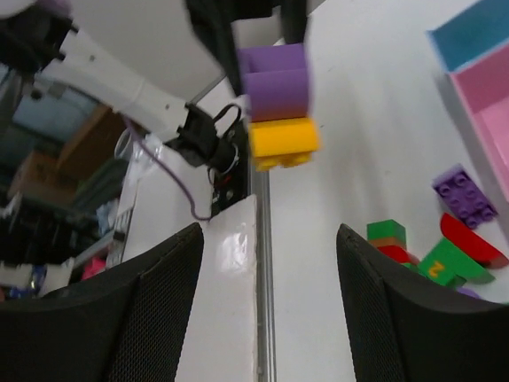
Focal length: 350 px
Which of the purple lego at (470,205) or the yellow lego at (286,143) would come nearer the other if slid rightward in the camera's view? The yellow lego.
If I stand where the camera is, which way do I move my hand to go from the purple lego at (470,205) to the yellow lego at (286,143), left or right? Left.
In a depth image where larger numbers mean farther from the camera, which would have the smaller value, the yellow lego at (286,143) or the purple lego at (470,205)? The yellow lego.
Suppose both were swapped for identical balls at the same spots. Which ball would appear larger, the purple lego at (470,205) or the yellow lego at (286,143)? The yellow lego.
